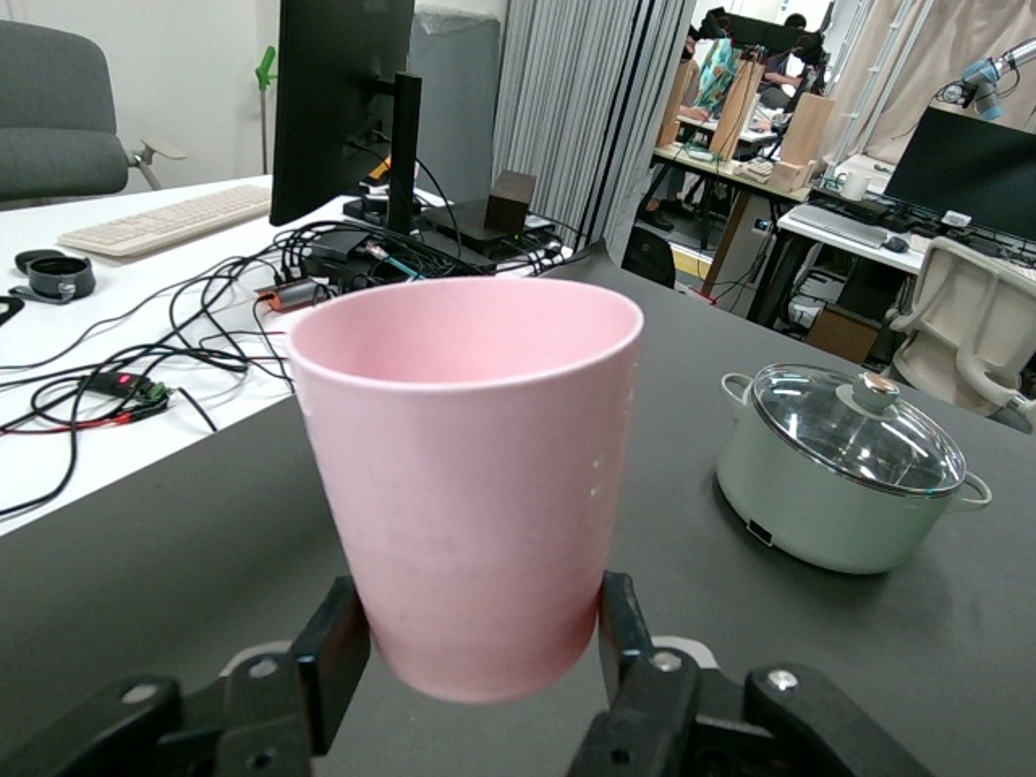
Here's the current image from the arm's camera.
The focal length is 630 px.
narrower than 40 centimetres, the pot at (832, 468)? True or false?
true
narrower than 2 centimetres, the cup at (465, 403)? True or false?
false
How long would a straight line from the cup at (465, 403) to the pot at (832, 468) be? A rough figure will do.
roughly 62 centimetres
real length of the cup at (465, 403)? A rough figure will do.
roughly 10 centimetres
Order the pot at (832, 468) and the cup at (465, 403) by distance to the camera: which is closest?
the cup
